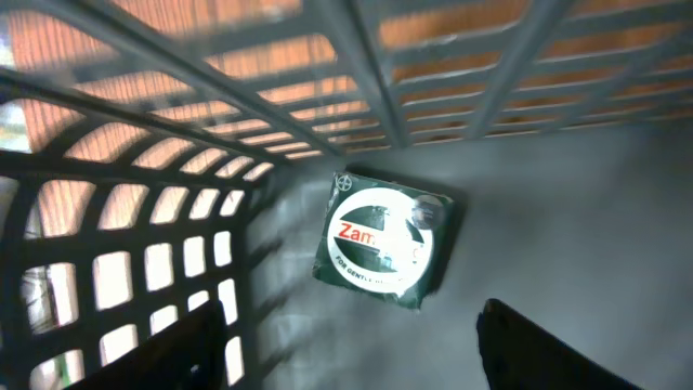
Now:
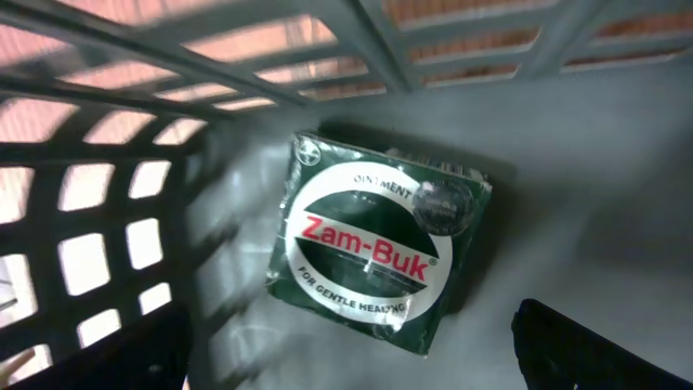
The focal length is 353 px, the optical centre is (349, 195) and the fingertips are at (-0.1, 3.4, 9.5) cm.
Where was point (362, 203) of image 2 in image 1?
[376, 213]
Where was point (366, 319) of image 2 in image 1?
[379, 289]
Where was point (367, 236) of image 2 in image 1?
[379, 233]
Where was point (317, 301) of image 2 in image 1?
[347, 280]
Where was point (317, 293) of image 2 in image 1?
[348, 273]
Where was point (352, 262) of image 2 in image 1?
[370, 251]
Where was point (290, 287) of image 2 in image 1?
[329, 271]
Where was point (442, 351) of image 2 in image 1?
[427, 313]
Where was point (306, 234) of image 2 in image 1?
[341, 235]
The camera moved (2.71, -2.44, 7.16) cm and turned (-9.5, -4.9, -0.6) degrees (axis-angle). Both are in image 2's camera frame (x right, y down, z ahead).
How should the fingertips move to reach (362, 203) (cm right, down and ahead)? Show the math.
In image 1: (376, 213)
Lens distortion: small
Without the rotation = (376, 213) rotated by (9.5, 4.9, 0.6) degrees = (407, 155)
Parallax in y = 155 - 203 = -48 px
Pixels from centre = 155 - 195 = -40 px
Depth = (focal length · move down - pixels from centre · move ahead) / parallax = (353 · (-2.44) - (-40) · 7.16) / (-48) = (-861.32 - (-286.4)) / (-48) = -574.92 / (-48) = 12.0 cm
Right of the camera = (x - centre x) · depth / focal length = (362 - 349) · 12.0 / 353 = 0.4 cm
Down from the camera = (y - centre y) · depth / focal length = (203 - 195) · 12.0 / 353 = 0.3 cm
From the fingertips = (right, down, depth) - fingertips = (0.4, 0.3, 12.0) - (-0.1, 3.4, 9.5) = (0.5, -3.1, 2.5) cm
Would closing now pinch that exact spot? no
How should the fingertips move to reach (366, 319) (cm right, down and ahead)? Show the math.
In image 1: (379, 289)
Lens distortion: small
Without the rotation = (379, 289) rotated by (9.5, 4.9, 0.6) degrees = (408, 230)
Parallax in y = 230 - 319 = -89 px
Pixels from centre = 230 - 195 = 35 px
Depth = (focal length · move down - pixels from centre · move ahead) / parallax = (353 · (-2.44) - 35 · 7.16) / (-89) = (-861.32 - 250.6) / (-89) = -1111.92 / (-89) = 12.5 cm
Right of the camera = (x - centre x) · depth / focal length = (366 - 349) · 12.5 / 353 = 0.6 cm
Down from the camera = (y - centre y) · depth / focal length = (319 - 195) · 12.5 / 353 = 4.4 cm
From the fingertips = (right, down, depth) - fingertips = (0.6, 4.4, 12.5) - (-0.1, 3.4, 9.5) = (0.7, 1.0, 3.0) cm
Would closing now pinch that exact spot? no
